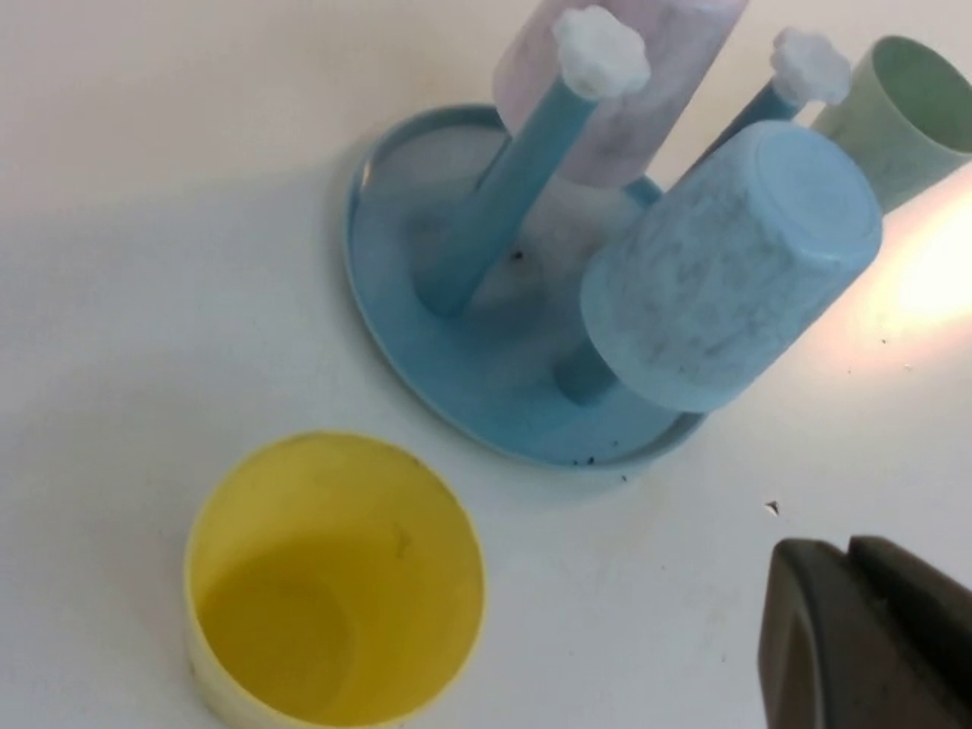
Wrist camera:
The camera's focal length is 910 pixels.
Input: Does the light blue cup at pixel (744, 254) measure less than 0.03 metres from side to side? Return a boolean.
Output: false
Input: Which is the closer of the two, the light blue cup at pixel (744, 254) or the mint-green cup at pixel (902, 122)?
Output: the light blue cup
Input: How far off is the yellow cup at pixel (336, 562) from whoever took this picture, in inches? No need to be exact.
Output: about 12 inches
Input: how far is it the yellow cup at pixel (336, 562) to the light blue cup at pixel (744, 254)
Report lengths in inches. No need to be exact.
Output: about 6 inches
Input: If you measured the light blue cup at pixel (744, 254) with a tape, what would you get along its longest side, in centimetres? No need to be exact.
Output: about 15 centimetres
